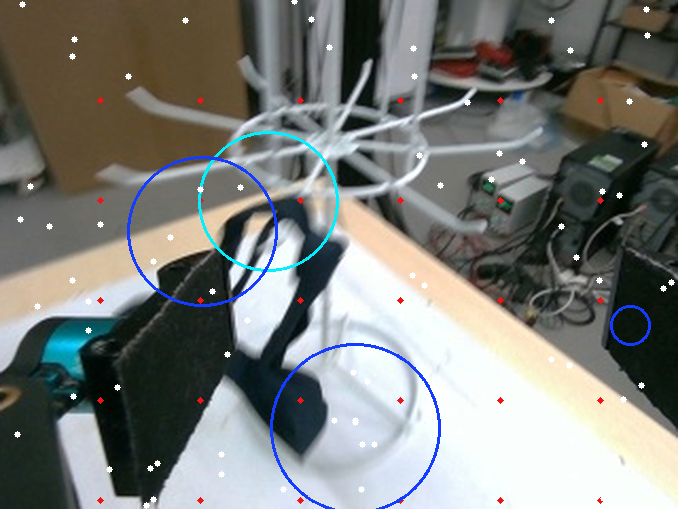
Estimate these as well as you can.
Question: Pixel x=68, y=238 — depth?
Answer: I'd estimate 5.2 feet.

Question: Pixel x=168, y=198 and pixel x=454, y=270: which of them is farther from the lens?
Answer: Pixel x=168, y=198, it's more distant.

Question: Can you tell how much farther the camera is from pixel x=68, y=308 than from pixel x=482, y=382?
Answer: Approximately 0.2 feet.

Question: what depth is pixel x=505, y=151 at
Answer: Roughly 7.3 feet.

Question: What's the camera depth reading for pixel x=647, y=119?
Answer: Somewhere near 6.5 feet.

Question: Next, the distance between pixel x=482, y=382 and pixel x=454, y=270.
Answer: That's roughly 3.9 feet.

